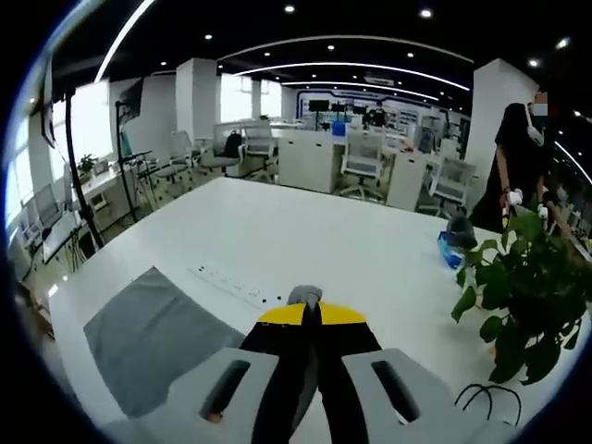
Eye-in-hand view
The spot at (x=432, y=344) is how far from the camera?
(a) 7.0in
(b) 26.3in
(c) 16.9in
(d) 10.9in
d
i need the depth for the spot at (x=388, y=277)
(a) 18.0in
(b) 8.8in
a
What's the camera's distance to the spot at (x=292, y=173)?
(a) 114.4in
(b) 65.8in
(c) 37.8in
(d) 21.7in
a
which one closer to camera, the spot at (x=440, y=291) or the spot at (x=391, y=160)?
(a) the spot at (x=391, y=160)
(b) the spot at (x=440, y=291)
b
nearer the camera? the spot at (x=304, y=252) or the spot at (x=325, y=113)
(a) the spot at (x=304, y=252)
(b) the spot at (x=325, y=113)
a
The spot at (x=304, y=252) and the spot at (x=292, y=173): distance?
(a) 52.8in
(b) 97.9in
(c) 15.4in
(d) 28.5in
b
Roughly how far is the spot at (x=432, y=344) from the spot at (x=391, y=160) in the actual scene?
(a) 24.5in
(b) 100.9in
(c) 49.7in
b
